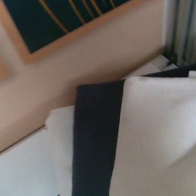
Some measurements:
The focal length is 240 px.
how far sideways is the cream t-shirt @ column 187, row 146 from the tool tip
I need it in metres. Right by 0.064 metres
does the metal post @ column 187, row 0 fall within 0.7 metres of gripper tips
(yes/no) Yes
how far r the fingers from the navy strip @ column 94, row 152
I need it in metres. About 0.122 metres
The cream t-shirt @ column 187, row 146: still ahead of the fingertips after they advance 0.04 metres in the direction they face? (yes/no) Yes
